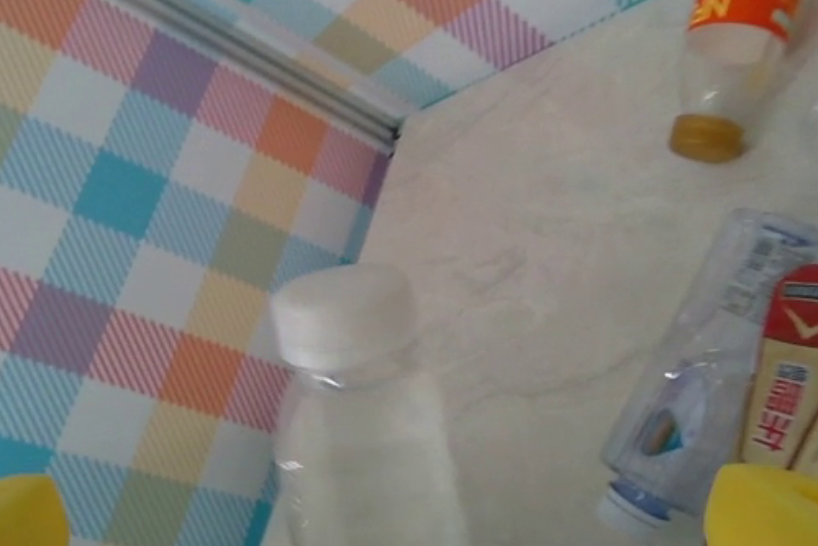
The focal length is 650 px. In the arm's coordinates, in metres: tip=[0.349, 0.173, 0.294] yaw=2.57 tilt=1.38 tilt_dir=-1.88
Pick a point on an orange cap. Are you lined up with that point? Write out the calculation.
Orange cap: at (702, 138)
Spot straight below the gripper: right of the image
Gap right in the image: about 0.009 m (as if seen from straight overhead; perspective puts the point's pixel left of the landing spot)
Gap up in the image: about 0.288 m
Image right, in the arm's axes = (cos(yaw), sin(yaw)) = (cos(2.57), sin(2.57)) = (-0.841, 0.541)
Image up, in the arm's axes = (-sin(yaw), cos(yaw)) = (-0.541, -0.841)
Move = gap right * image right + gap up * image up = 0.009 * (-0.841, 0.541) + 0.288 * (-0.541, -0.841) = (-0.163, -0.237) m
New position = tip + move = (0.349, 0.173) + (-0.163, -0.237) = (0.186, -0.064) m
Length of the move = sqrt((-0.163)^2 + (-0.237)^2) = 0.288 m
Lined up (within 0.02 m)? 0.288 >= 0.02, so no
